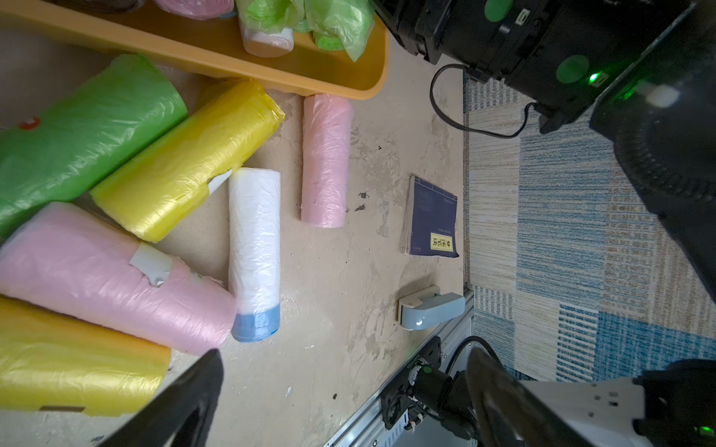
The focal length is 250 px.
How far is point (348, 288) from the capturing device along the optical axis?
35.1cm

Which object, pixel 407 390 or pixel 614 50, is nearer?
pixel 614 50

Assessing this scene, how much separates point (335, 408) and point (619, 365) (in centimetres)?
57.5

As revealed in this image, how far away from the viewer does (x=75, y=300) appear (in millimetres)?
138

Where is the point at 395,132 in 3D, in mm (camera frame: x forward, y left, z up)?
(399, -79, 126)

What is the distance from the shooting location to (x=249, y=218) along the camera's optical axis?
0.214 metres

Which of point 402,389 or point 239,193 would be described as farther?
point 402,389

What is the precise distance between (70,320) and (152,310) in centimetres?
4.4

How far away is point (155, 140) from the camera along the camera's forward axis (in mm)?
170

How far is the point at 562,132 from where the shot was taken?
0.500 m

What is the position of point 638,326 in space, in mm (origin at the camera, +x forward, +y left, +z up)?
(466, -547, -192)

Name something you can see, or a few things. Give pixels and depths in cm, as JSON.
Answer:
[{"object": "table", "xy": [329, 349], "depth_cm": 33.5}]

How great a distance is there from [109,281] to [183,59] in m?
0.128

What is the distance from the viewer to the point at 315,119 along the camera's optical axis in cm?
25.5

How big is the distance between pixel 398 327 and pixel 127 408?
373 mm

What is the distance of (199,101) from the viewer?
0.203m

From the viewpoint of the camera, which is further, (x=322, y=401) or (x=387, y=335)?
(x=387, y=335)

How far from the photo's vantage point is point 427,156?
0.471 metres
